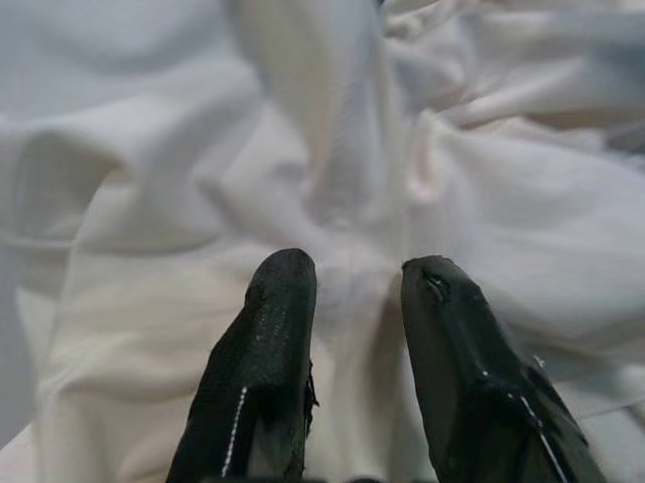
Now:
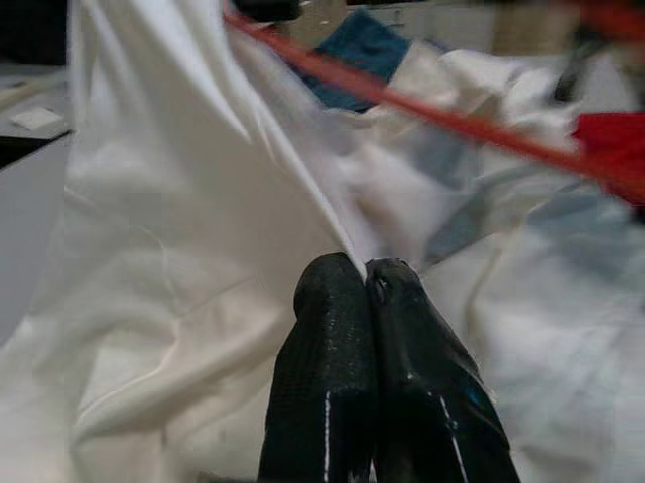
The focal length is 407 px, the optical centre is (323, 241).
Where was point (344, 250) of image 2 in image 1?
moved
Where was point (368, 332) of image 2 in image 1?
on the gripper
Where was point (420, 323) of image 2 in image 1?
on the gripper
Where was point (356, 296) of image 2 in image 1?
on the gripper
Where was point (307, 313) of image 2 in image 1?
on the gripper
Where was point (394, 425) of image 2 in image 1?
on the gripper
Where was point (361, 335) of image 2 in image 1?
on the gripper
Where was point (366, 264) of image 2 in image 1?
on the gripper
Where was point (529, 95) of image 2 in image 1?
out of view
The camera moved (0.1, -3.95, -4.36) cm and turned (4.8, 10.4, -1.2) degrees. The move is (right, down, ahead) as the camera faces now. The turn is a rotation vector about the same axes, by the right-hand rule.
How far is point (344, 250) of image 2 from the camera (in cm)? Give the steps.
In image 1: it moved, so can't triangulate
Depth ≈ 9.1 cm
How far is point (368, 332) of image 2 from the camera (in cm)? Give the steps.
In image 1: it moves with the camera, so can't triangulate
Depth ≈ 6.7 cm
